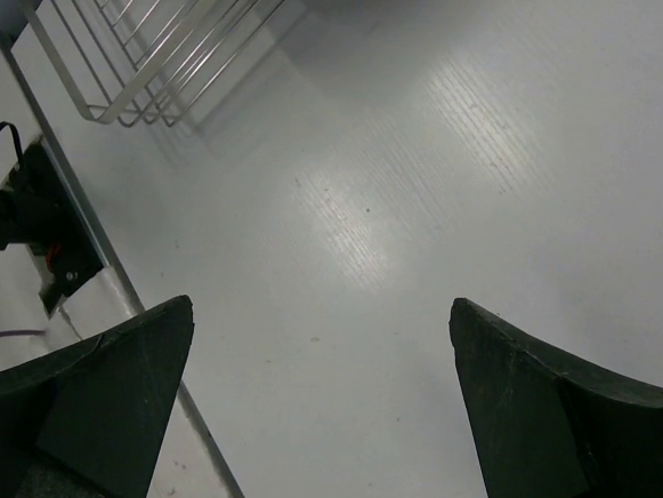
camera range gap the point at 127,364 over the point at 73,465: 2.1 cm
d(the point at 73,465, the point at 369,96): 36.7 cm
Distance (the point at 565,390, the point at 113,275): 53.7 cm
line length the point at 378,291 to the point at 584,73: 23.1 cm
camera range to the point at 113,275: 52.4 cm
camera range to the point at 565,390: 7.4 cm
